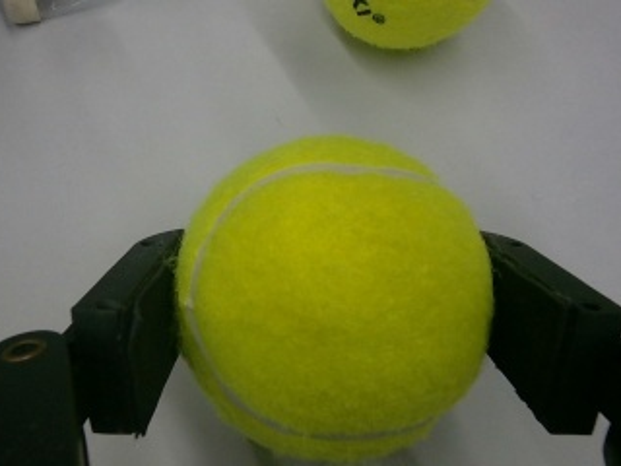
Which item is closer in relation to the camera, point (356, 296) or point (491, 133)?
point (356, 296)

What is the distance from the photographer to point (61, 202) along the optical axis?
0.440 ft

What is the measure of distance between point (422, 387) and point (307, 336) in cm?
2.2

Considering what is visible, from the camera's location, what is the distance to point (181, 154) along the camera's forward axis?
143mm

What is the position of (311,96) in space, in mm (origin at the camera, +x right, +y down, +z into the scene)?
(0, -51, 156)

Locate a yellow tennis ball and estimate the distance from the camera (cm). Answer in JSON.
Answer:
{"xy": [330, 296], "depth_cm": 6.9}

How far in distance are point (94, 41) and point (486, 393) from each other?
0.184 meters

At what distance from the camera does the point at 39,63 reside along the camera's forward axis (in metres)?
0.155

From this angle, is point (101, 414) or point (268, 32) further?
point (268, 32)

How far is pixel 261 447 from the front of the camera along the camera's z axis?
11.1cm

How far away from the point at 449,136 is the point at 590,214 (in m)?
0.053

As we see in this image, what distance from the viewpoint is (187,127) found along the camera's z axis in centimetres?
14.8

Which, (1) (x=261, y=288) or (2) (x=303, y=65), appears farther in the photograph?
(2) (x=303, y=65)

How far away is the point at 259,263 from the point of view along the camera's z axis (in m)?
0.071

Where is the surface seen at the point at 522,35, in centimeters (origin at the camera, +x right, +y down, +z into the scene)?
(8.5, -7.9, 17.2)

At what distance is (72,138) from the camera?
143mm

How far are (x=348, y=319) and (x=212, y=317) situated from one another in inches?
0.94

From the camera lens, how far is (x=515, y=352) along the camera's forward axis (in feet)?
0.268
